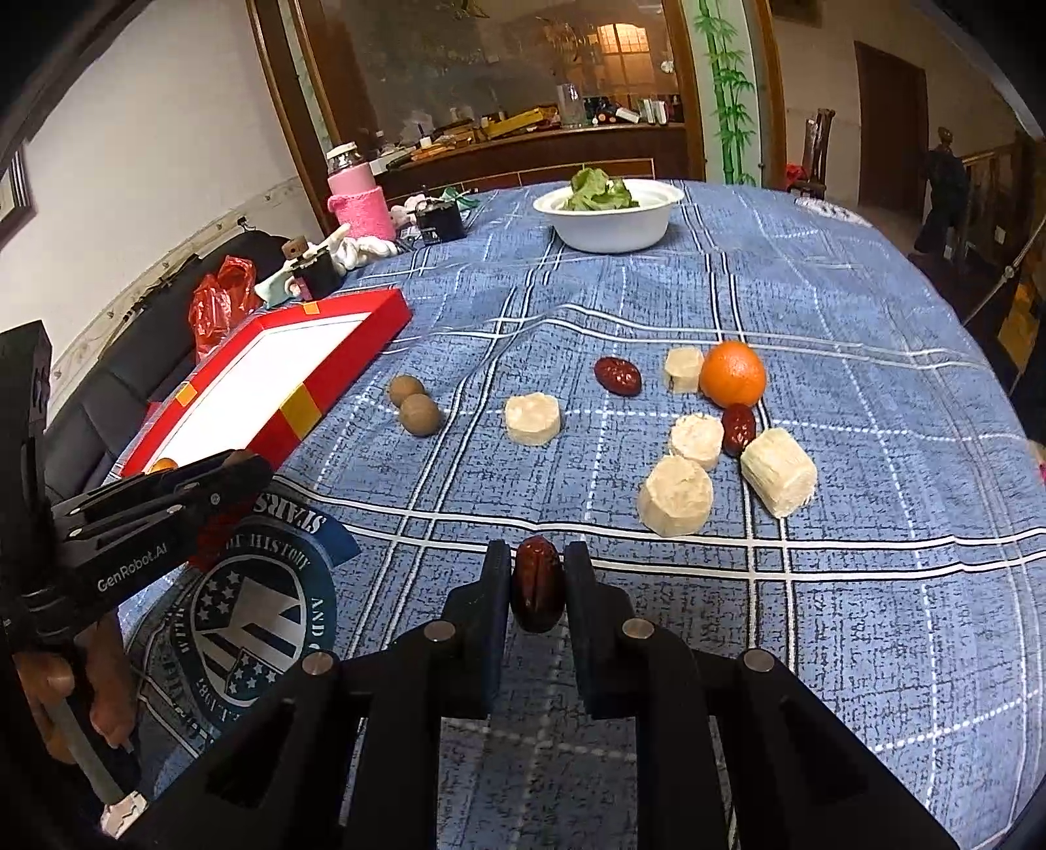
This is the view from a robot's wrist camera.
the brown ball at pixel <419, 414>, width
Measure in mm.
22 millimeters.

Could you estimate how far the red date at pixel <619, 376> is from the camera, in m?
0.207 meters.

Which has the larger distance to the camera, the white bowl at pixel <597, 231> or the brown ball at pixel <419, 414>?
The white bowl.

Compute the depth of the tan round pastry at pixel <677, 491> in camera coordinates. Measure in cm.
14.8 centimeters.

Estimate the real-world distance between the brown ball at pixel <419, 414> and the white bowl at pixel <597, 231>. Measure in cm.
24.1 centimeters.

